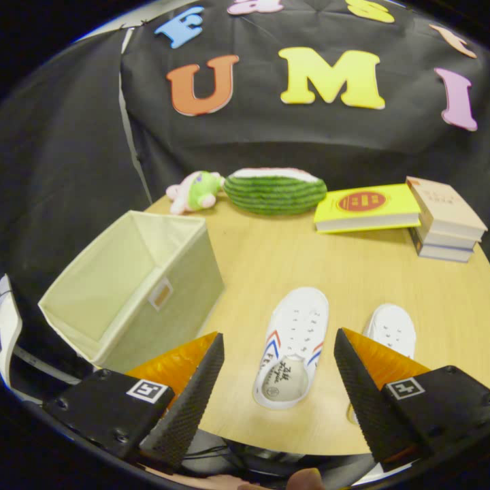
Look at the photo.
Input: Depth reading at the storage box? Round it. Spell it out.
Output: Thirty-eight centimetres.
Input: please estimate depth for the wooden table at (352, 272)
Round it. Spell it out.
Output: Forty-three centimetres.
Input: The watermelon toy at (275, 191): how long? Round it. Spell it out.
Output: Thirty centimetres.
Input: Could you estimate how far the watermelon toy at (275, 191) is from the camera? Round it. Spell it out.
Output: Fifty-six centimetres.
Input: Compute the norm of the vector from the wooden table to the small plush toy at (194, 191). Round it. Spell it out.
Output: Fifty-two centimetres.
